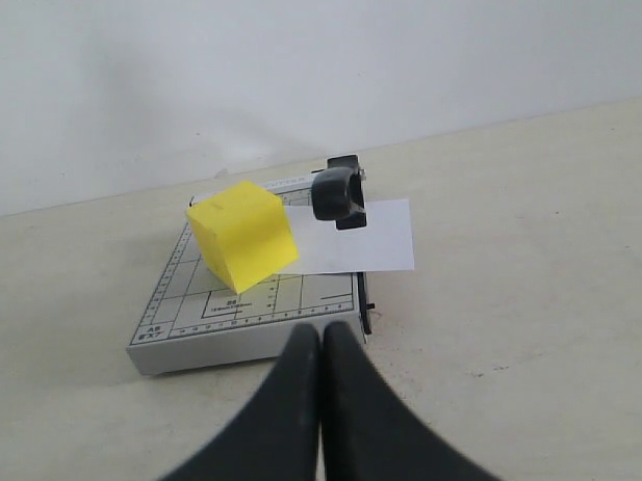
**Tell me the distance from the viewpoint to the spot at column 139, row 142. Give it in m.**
0.694 m or so.

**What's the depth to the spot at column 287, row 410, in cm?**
Somewhere near 8.1 cm.

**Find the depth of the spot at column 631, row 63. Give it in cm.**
The camera is 60.4 cm from the spot at column 631, row 63.

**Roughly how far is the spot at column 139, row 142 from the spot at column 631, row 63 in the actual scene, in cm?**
The distance is about 62.3 cm.

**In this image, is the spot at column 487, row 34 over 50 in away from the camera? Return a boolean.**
false

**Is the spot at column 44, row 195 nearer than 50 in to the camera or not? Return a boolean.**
true

